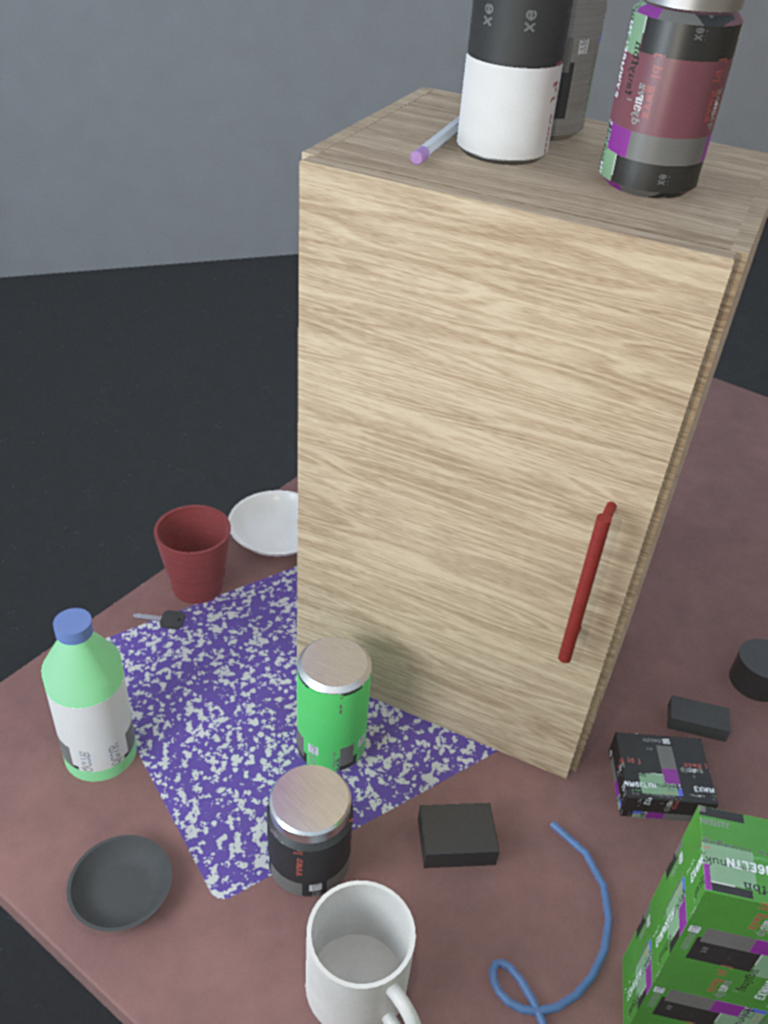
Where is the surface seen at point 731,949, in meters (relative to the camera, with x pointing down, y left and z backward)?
(0.283, -0.225, -0.585)

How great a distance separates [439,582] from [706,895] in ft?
1.074

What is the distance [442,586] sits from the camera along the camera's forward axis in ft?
2.590

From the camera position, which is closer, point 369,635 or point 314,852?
point 314,852

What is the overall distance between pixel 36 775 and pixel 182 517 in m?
0.311

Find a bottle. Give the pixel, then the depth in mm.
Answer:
[88, 699], 760 mm

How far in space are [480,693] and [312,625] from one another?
0.179 metres

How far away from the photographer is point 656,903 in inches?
26.00

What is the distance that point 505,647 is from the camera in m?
0.798

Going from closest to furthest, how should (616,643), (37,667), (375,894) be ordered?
(375,894), (616,643), (37,667)

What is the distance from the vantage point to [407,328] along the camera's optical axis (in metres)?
0.657

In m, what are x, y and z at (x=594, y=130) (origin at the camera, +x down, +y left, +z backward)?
(-0.303, -0.167, -0.719)

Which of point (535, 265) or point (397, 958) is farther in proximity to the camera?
point (397, 958)

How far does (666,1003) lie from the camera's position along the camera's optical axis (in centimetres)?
64.5

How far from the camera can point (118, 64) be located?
2.828 metres

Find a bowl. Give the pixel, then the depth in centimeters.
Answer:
(119, 883), 75.3 centimeters

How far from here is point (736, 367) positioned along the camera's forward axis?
116.17 inches

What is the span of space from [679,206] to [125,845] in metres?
0.662

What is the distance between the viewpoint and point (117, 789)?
0.826 meters
